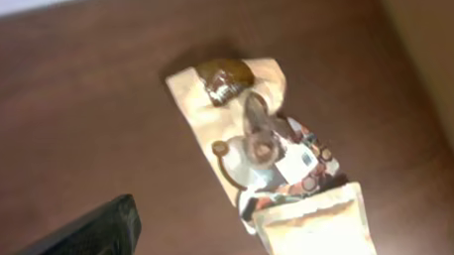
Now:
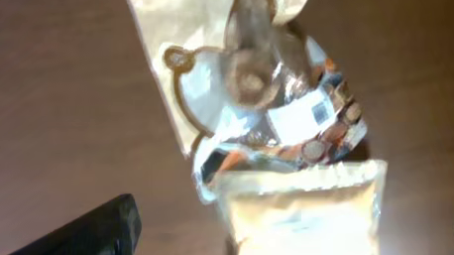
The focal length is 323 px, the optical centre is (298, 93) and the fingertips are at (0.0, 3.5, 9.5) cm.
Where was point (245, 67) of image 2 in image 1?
[257, 142]
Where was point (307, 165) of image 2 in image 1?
[308, 194]
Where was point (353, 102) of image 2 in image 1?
[324, 148]
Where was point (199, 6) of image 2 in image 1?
[226, 115]
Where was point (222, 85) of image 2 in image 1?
[246, 157]
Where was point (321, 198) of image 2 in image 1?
[323, 215]
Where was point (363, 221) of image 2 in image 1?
[356, 226]
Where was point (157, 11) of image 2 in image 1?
[204, 124]
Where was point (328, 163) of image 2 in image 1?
[320, 190]
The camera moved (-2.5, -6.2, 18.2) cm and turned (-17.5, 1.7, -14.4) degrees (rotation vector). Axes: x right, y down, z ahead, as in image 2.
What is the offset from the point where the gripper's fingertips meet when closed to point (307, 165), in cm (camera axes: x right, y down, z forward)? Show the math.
Match in image 1: (308, 194)
Lens distortion: small
Without the rotation = (308, 194) rotated by (17.5, -1.7, 14.4) degrees = (286, 91)
Shift in y = 91 - 165 = -74 px
Pixels from centre = 91 - 93 = -2 px
Depth = (focal length · move down - pixels from centre · move ahead) / shift = (323 · (-6.2) - (-2) · 18.2) / (-74) = (-2002.6 - (-36.4)) / (-74) = -1966.2 / (-74) = 26.6 cm
Right of the camera = (x - centre x) · depth / focal length = (307 - 298) · 26.6 / 323 = 0.7 cm
Down from the camera = (y - centre y) · depth / focal length = (165 - 93) · 26.6 / 323 = 5.9 cm
Offset = (right, down, depth) - fingertips = (0.7, 5.9, 26.6) - (0.0, 3.5, 9.5) = (0.7, 2.4, 17.1) cm
Between the fingers? no
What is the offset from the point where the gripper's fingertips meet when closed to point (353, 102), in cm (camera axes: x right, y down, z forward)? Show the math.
Match in image 1: (324, 148)
Lens distortion: small
Without the rotation = (324, 148) rotated by (17.5, -1.7, 14.4) degrees = (312, 53)
Shift in y = 53 - 102 = -49 px
Pixels from centre = 53 - 93 = -40 px
Depth = (focal length · move down - pixels from centre · move ahead) / shift = (323 · (-6.2) - (-40) · 18.2) / (-49) = (-2002.6 - (-728)) / (-49) = -1274.6 / (-49) = 26.0 cm
Right of the camera = (x - centre x) · depth / focal length = (353 - 298) · 26.0 / 323 = 4.4 cm
Down from the camera = (y - centre y) · depth / focal length = (102 - 93) · 26.0 / 323 = 0.7 cm
Offset = (right, down, depth) - fingertips = (4.4, 0.7, 26.0) - (0.0, 3.5, 9.5) = (4.4, -2.8, 16.5) cm
Between the fingers? no
